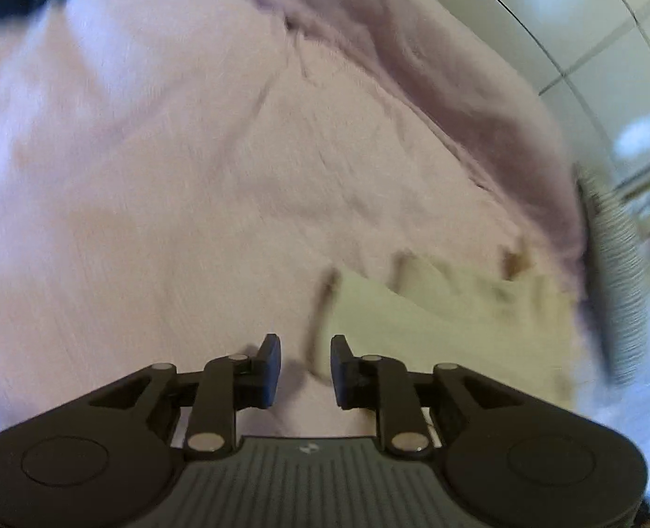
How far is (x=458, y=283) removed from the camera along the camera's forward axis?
0.294 metres

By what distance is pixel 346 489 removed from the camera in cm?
5.0

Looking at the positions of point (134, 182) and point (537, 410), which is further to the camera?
point (134, 182)

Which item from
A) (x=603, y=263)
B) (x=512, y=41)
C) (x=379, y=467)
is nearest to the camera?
(x=379, y=467)

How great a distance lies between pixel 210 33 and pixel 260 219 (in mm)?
183

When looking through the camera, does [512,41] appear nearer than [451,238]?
No

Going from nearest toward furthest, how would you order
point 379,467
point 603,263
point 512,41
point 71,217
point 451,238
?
point 379,467, point 71,217, point 451,238, point 603,263, point 512,41

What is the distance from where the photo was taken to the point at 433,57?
34.8 centimetres

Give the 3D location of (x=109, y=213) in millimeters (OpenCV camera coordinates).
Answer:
(-111, -27, 156)

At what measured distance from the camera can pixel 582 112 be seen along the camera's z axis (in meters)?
1.391

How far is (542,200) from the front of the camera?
1.432 feet

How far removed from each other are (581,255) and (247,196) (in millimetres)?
548

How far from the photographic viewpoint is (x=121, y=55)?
187mm

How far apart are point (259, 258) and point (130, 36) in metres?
0.204

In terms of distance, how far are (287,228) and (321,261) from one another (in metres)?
0.031

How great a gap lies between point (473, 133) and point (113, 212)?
41.5 cm

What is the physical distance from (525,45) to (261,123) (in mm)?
1799

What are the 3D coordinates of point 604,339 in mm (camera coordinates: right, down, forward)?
(500, 132, 464)

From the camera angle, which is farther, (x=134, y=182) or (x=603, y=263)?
(x=603, y=263)

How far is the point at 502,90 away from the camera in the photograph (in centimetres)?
35.9

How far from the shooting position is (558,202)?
0.433 m

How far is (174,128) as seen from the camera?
0.196 metres

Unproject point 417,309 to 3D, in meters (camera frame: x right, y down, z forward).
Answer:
(0.070, 0.035, 0.259)
